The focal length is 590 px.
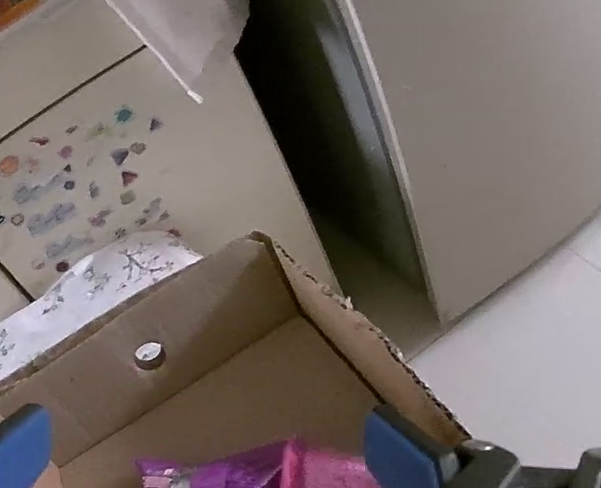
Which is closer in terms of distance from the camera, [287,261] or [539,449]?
[287,261]

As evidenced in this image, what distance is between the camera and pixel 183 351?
0.339 m

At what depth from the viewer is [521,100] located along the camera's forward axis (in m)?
0.515

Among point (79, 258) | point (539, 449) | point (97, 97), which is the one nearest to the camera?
point (97, 97)

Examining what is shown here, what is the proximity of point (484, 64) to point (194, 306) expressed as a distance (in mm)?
325

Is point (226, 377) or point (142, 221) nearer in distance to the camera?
point (226, 377)

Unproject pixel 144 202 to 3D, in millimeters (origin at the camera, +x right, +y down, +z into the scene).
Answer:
(-134, -37, 493)

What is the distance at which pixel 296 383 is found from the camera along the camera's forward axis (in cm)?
32.9

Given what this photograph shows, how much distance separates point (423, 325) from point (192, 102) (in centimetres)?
35.9

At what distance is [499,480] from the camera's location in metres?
0.080

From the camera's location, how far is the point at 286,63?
0.594 m

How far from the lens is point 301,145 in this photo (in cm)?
71.0

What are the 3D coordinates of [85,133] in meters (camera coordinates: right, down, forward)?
(-0.168, -0.090, 0.437)

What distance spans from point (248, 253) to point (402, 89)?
20.4 cm

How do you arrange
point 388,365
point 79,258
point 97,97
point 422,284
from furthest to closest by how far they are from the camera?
point 422,284 → point 79,258 → point 97,97 → point 388,365

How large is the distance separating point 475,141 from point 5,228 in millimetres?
415

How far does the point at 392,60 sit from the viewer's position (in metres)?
0.431

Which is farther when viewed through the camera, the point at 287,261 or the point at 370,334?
the point at 287,261

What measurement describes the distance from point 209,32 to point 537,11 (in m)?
0.293

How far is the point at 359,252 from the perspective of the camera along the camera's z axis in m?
0.742

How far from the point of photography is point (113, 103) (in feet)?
1.438

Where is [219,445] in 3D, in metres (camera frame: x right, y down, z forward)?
(-0.044, 0.114, 0.315)

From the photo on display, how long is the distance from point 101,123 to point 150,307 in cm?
19.4
